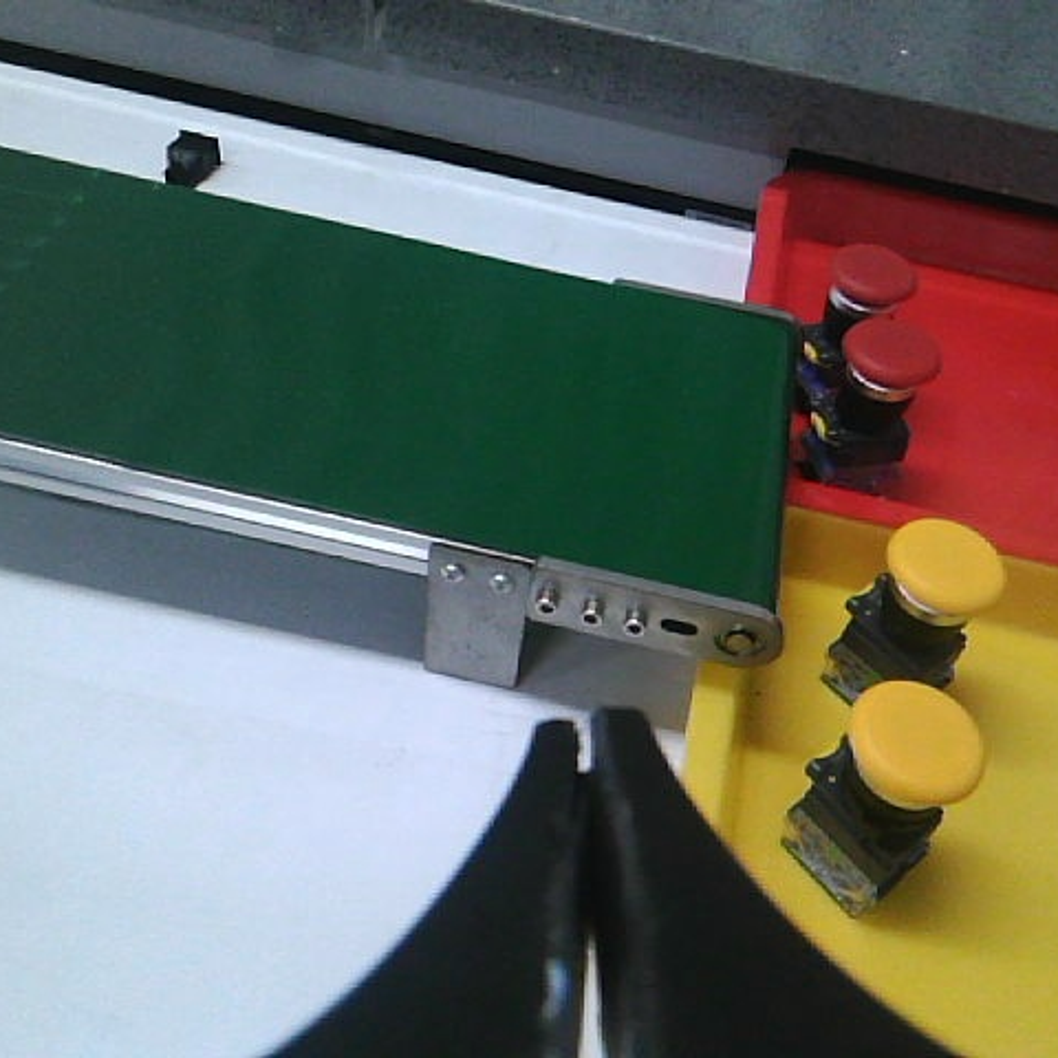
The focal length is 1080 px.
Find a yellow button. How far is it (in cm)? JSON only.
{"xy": [915, 743], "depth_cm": 29.8}
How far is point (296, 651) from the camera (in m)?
0.385
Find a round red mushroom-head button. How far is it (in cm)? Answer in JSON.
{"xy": [891, 353], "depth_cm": 41.6}
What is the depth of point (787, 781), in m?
0.372
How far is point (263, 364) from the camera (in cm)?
37.8
